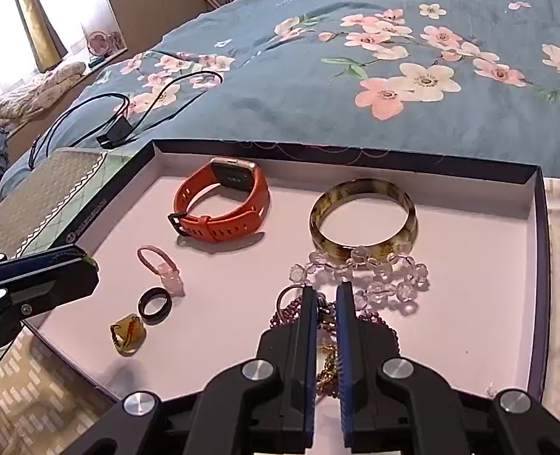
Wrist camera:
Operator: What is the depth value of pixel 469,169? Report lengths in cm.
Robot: 19.6 cm
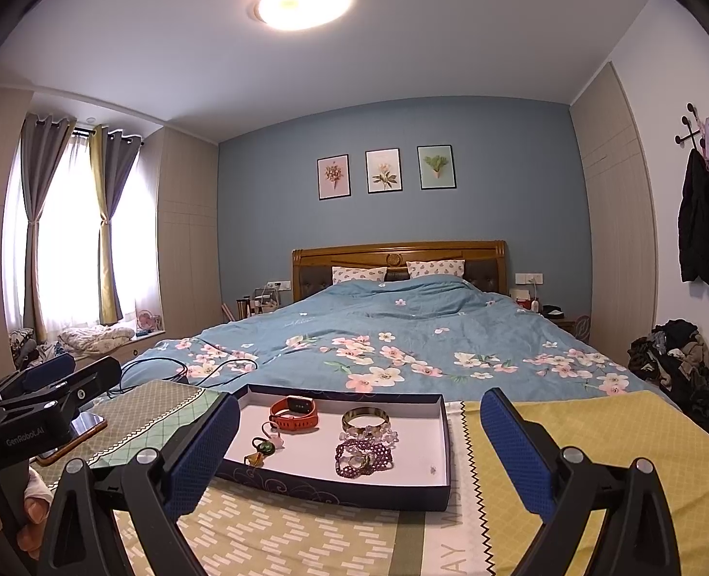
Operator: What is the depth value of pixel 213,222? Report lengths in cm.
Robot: 287.6 cm
